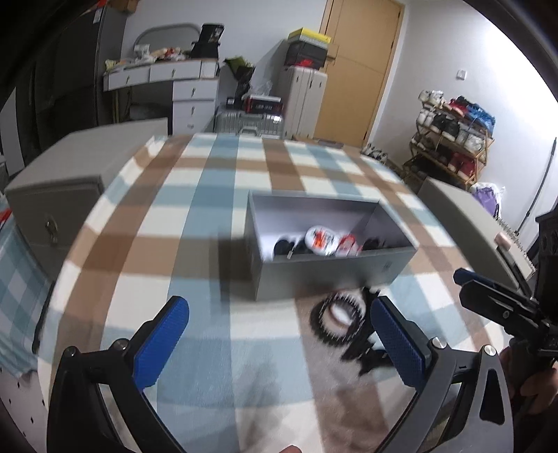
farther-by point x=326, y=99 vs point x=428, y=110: 0.7 metres
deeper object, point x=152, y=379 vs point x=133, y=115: point x=133, y=115
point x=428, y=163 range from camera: 1.4 metres
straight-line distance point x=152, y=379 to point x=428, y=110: 2.0 metres
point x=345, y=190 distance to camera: 0.4 metres
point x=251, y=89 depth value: 1.4 metres
